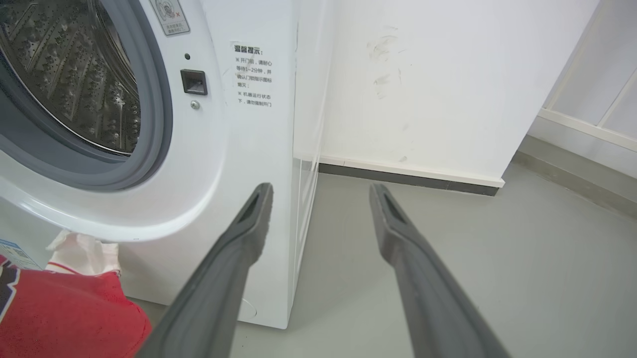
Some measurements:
Is pixel (283, 296) less than 20 centimetres away from where the picture was taken?
no
Tell which is farther away: pixel (371, 75) or pixel (505, 288).
pixel (371, 75)
Which is closer to where the photo was taken from, pixel (44, 101) or pixel (367, 30)?
pixel (44, 101)
Is pixel (61, 108) in excess of 100 centimetres from the lens?
no
So how far away from us is pixel (422, 123) in this picture, in cm? No need to be exact. Say it as you would aloud.
eighty-one centimetres
Work out how far pixel (61, 108) is from pixel (422, 123). Measure in cm. No need to be exact. Say it as you would aloud.
ninety-four centimetres
